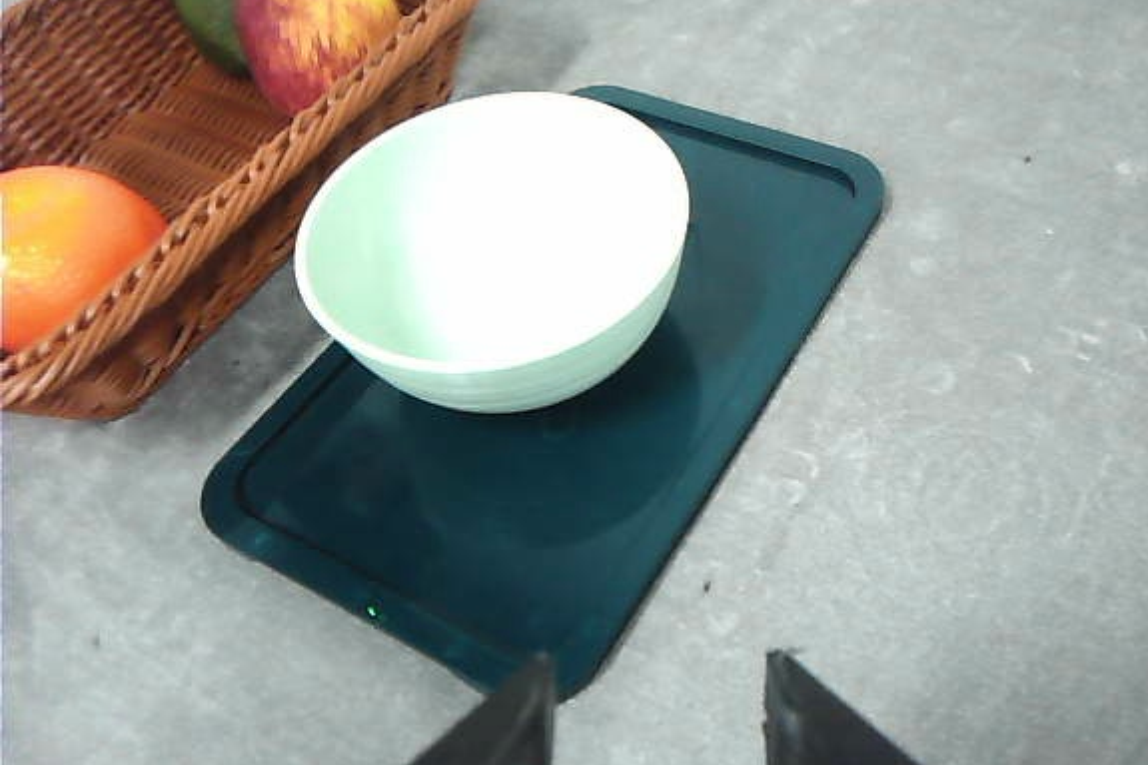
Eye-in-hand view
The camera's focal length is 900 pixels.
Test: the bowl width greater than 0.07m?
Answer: Yes
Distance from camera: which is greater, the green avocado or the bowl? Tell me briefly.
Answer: It's the green avocado.
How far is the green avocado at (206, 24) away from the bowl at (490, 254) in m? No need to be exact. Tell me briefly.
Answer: Approximately 0.20m.
